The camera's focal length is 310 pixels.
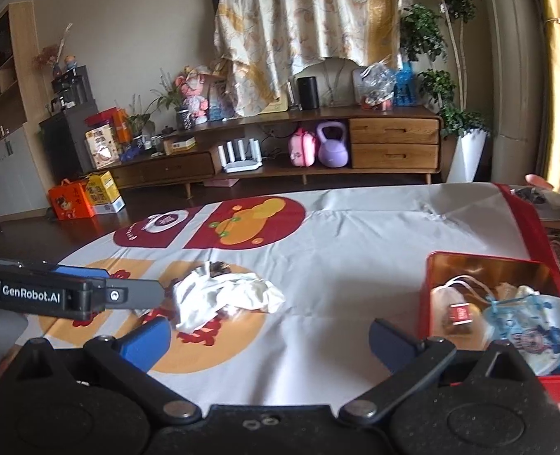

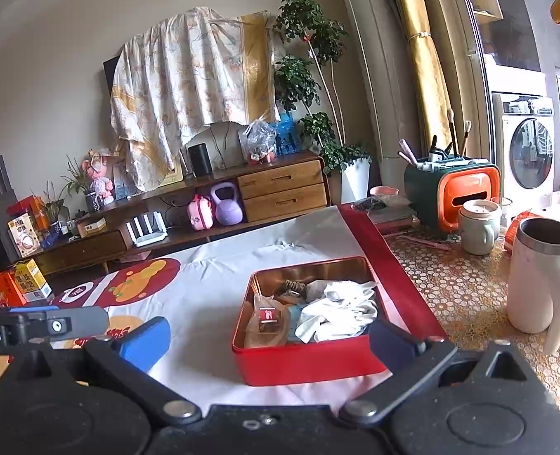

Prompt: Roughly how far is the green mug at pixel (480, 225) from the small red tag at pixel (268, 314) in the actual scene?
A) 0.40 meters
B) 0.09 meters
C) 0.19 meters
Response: A

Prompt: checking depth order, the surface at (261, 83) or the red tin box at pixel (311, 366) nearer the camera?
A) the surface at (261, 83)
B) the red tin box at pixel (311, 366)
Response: B

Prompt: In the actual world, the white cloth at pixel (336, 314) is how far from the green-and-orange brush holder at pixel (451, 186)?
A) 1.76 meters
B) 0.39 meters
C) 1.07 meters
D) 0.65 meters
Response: B

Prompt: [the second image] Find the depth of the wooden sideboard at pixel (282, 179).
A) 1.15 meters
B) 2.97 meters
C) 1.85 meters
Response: C

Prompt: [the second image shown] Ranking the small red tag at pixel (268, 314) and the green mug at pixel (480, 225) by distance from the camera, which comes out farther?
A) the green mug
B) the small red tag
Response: A

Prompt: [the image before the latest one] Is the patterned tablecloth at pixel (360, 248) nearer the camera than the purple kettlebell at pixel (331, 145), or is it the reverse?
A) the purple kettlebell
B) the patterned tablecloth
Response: B

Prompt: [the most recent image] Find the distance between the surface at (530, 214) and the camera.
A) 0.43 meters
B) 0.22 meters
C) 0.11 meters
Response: A

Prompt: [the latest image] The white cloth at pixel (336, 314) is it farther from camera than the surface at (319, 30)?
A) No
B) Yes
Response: A

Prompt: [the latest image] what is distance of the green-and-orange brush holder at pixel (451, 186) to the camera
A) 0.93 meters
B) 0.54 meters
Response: B

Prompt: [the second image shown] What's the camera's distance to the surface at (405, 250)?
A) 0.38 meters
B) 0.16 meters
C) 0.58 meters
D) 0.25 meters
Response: C

